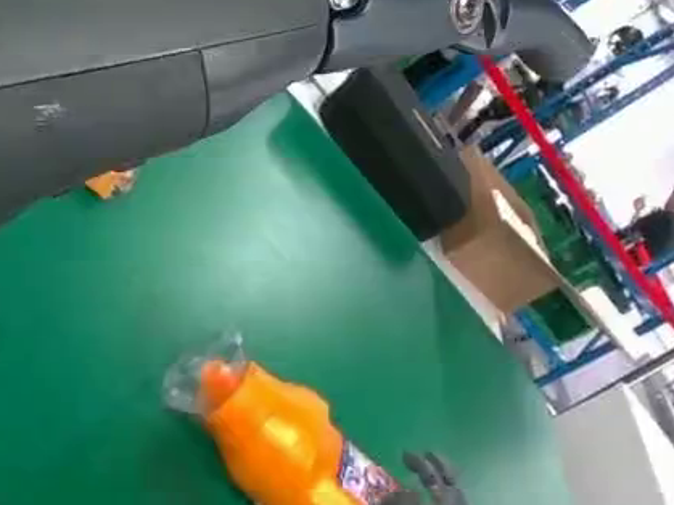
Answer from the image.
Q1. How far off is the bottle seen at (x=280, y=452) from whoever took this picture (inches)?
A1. Approx. 16.7in.

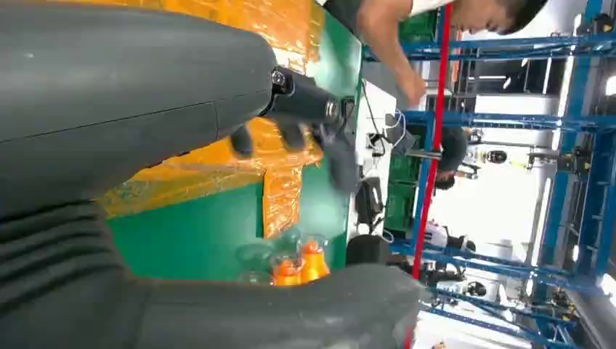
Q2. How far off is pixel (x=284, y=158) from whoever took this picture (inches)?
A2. Approx. 21.8in.

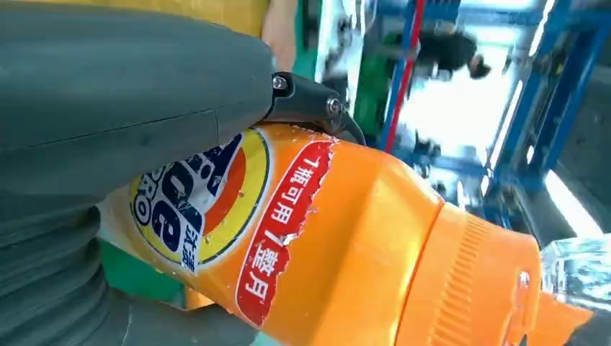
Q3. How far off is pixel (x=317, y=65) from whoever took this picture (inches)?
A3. Approx. 32.7in.

